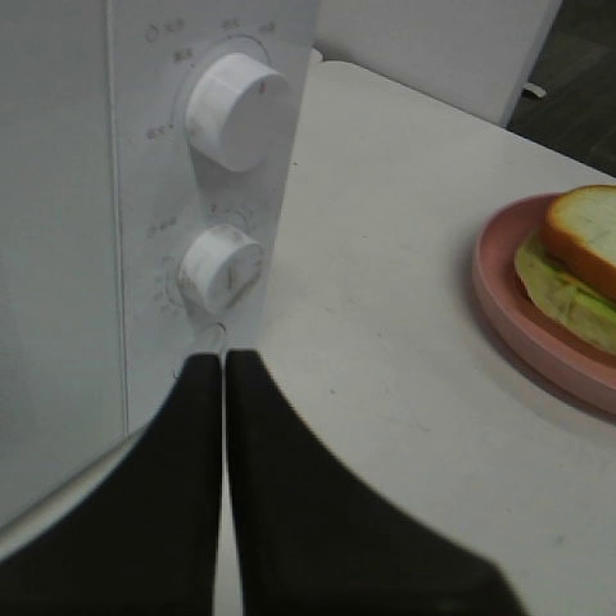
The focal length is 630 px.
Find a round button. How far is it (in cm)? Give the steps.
Position in the image: (235, 109)
Opposite edges: (210, 156), (261, 63)
Size in pixels = sqrt((261 - 210)^2 + (156 - 63)^2) = 106 px
Physical size: about 3.9 cm
Distance = focal length * physical size / size in pixels = 630 * 3.9 / 106 = 23.2 cm
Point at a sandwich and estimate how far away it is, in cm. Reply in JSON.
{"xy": [575, 266], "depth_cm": 44.9}
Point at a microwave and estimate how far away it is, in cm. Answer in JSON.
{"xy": [50, 179], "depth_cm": 20.7}
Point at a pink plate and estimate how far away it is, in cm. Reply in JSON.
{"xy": [601, 379], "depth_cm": 42.3}
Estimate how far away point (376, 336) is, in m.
0.45
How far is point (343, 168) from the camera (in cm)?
63.8
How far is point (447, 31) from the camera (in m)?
0.76
